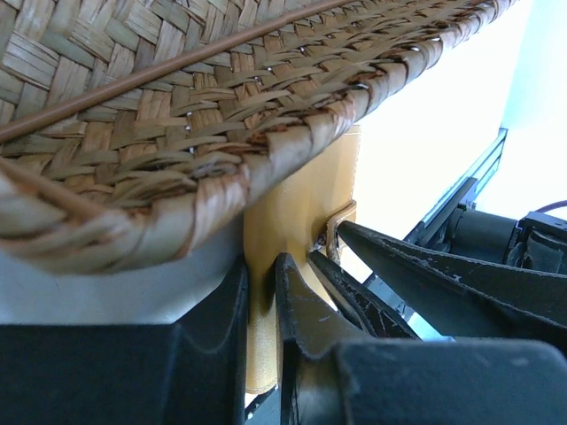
The distance between the lens and pixel [331, 57] is 96 mm.
When pixel [560, 363] and pixel [333, 102] are compared by distance to the camera, the closer is pixel [560, 363].
The 3D distance between pixel [516, 302] and pixel [13, 65] comes to 135 mm.
Pixel [477, 116] is at a depth of 436 mm.
From where the picture was taken, pixel [445, 142] is about 358 mm away.
A straight line from pixel [560, 363] to pixel [333, 102] would be 44 mm long.
